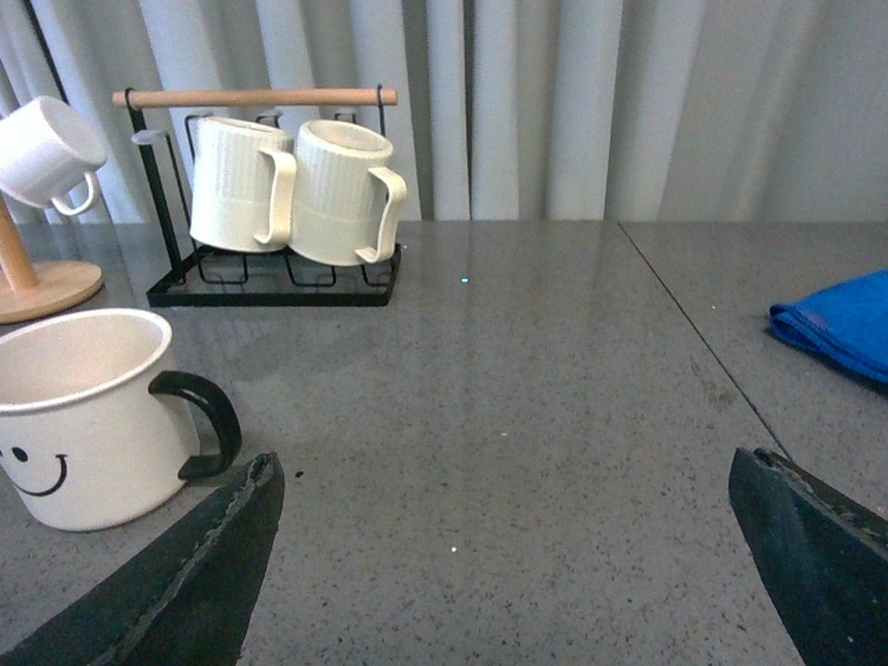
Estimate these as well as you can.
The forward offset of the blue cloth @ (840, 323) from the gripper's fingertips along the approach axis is 0.28 metres.
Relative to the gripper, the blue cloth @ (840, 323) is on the right.
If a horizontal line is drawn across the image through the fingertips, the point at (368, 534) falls below it.
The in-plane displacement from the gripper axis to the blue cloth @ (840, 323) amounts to 0.28 metres to the right and 0.12 metres down.
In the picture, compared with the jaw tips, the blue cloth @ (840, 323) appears higher.
